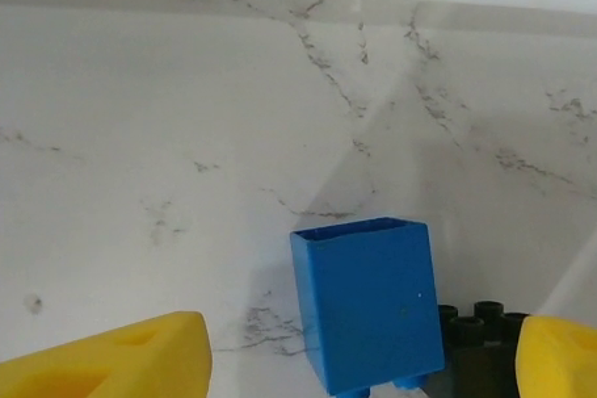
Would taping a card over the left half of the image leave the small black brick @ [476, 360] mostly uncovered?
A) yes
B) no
A) yes
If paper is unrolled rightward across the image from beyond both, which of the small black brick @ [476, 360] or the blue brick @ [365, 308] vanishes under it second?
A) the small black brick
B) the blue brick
A) the small black brick
